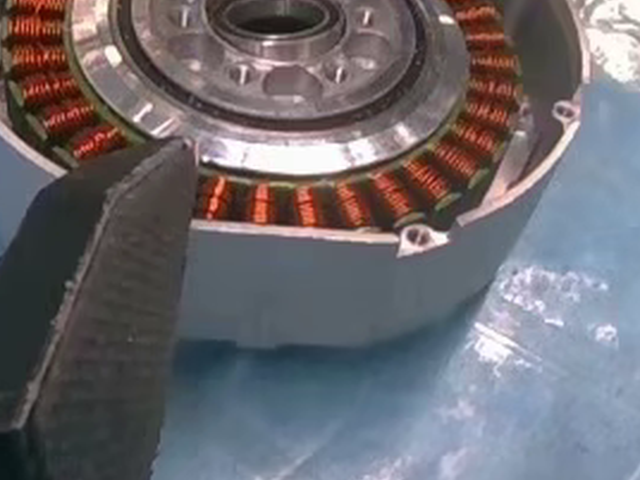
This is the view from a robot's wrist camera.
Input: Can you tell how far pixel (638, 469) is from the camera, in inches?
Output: It's roughly 5.6 inches from the lens.
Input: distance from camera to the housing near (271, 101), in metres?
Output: Roughly 0.129 metres.
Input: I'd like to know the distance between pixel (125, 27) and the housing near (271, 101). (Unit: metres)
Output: 0.024 metres or so.
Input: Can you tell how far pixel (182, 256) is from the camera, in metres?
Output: Around 0.105 metres.
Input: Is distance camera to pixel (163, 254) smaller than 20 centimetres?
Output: Yes
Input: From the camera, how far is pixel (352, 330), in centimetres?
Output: Somewhere near 13.2 centimetres.
